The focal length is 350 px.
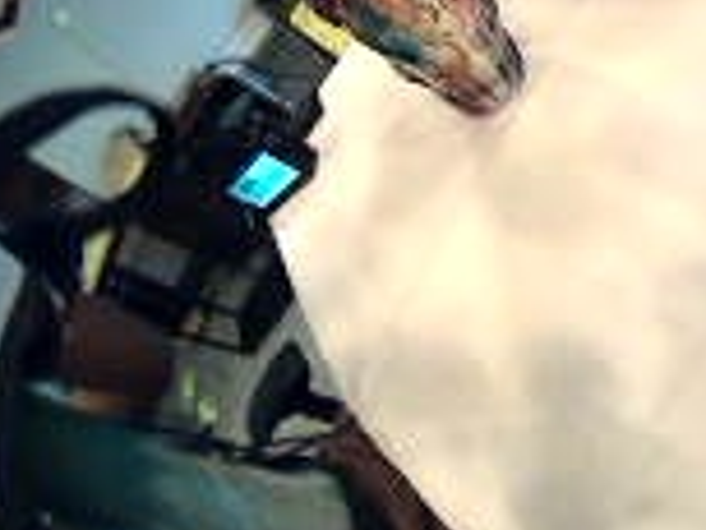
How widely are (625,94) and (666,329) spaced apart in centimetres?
14.8

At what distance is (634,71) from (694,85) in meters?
0.045

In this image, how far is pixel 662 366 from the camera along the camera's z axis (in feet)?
0.411

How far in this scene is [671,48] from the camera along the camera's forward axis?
0.136 m

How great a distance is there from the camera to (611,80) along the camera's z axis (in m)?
0.173

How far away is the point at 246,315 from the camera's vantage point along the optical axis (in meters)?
2.585

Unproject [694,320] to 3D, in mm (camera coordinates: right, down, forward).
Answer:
(146, 36, 116)

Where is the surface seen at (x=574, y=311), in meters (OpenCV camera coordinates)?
(0.115, 0.030, 0.170)

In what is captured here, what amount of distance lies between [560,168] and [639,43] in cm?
10.9

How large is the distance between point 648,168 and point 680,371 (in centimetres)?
10.9

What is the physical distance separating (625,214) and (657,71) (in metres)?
0.101

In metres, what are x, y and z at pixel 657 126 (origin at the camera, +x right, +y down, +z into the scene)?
(0.171, -0.069, 0.143)

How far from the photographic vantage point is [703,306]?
0.113 meters

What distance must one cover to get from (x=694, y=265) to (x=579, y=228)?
69 mm

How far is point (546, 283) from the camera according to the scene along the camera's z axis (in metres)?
0.188

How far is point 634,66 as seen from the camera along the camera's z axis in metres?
0.159

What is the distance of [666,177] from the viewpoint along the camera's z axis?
0.137 metres

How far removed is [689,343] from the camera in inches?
4.57
